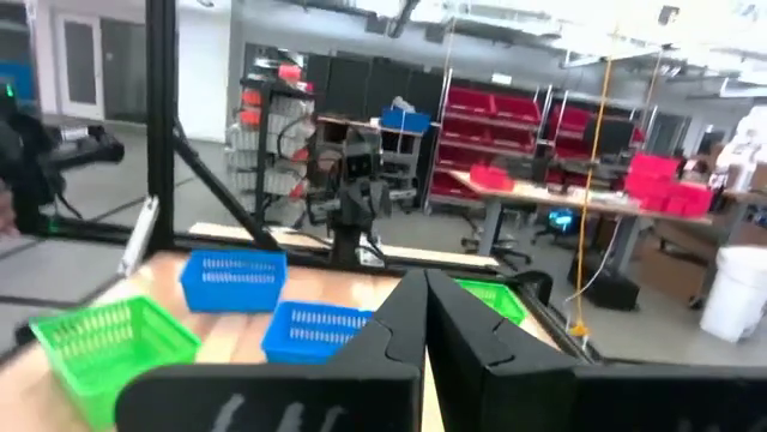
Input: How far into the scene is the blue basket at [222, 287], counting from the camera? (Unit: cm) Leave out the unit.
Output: 55.7
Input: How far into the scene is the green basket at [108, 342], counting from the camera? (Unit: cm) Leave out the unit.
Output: 45.4
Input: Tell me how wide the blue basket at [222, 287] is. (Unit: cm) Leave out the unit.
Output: 14.2
